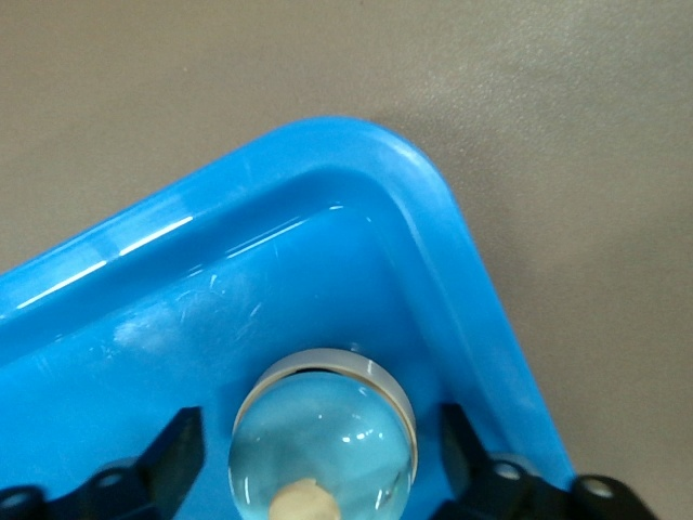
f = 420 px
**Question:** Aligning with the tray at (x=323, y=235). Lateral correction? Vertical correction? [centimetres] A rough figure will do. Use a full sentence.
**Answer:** Along its own axes, the gripper should go toward the tray by 0 centimetres right and 7 centimetres up.

